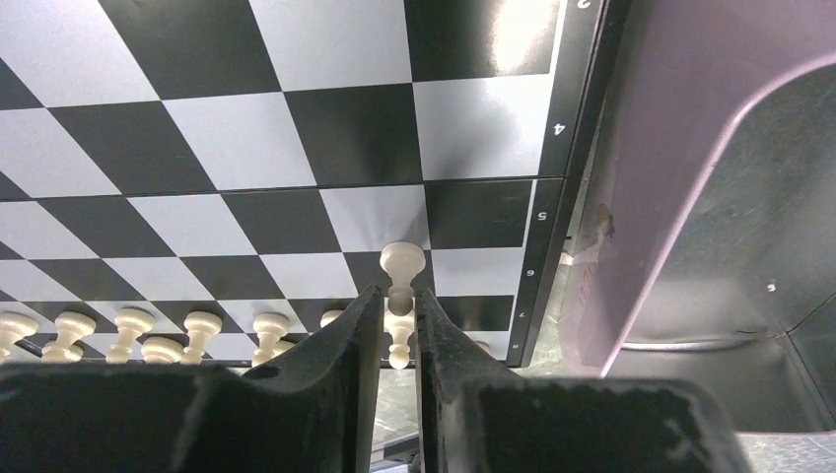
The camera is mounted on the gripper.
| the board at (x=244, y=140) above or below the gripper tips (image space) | Above. |
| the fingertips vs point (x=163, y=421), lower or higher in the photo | Higher. |
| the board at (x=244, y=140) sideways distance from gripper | 0.04m to the left. |
